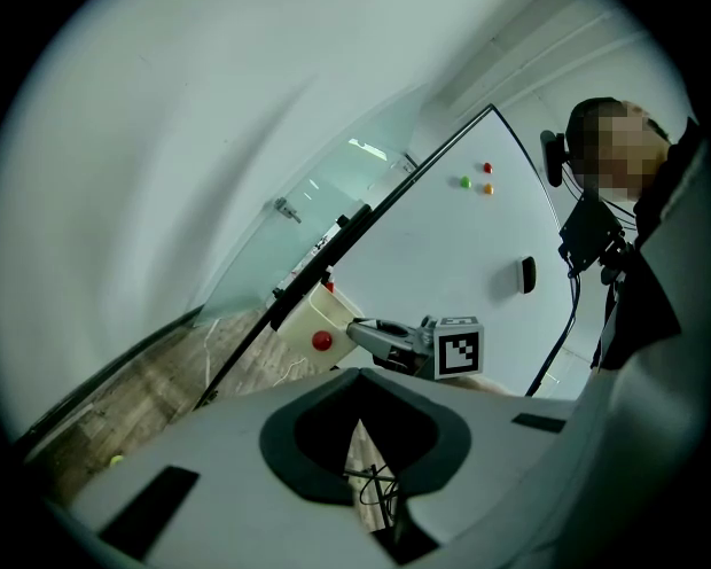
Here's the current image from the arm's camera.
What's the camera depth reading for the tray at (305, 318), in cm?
25.6 centimeters.
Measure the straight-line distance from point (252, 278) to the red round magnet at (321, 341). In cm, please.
119.8 centimeters.
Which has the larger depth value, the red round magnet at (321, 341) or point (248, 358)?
Point (248, 358).
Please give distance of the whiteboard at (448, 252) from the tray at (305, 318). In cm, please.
34.0 centimeters.
